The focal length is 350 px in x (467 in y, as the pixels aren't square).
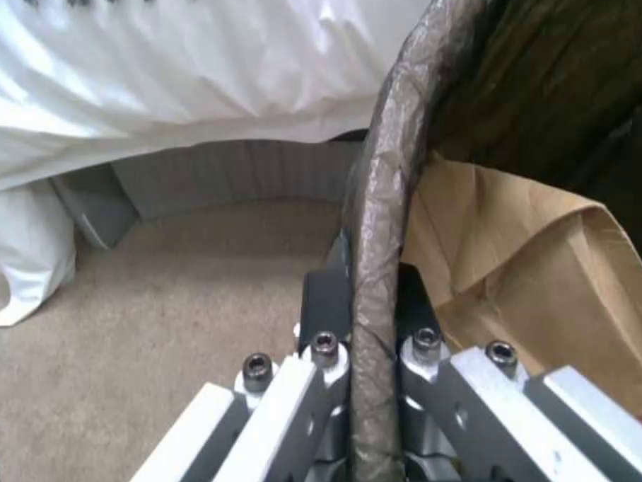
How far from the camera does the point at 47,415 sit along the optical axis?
0.57 meters

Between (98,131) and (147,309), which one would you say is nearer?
(98,131)

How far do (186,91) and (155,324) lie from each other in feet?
1.12

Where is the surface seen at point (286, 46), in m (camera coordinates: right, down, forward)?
(-0.043, -0.180, 0.427)

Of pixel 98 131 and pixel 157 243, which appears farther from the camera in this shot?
pixel 157 243

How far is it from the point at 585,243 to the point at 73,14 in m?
0.56

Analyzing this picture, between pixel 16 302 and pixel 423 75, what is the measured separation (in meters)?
0.87

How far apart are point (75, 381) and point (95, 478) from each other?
0.506 ft

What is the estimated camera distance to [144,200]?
77.8 centimetres

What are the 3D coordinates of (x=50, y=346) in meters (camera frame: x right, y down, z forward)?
(-0.505, 0.148, 0.643)

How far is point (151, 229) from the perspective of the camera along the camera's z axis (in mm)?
788

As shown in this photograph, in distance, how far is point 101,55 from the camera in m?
0.46

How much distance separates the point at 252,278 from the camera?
26.78 inches

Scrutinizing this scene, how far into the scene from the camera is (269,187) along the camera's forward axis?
2.557 feet

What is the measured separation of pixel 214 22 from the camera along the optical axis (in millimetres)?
424

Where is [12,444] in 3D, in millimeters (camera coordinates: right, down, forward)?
(-491, 243, 548)

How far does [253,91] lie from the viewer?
0.47 metres

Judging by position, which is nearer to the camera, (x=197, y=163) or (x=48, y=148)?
(x=48, y=148)

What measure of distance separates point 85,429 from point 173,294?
216mm

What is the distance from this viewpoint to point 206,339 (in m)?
0.62

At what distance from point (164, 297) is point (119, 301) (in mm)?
93
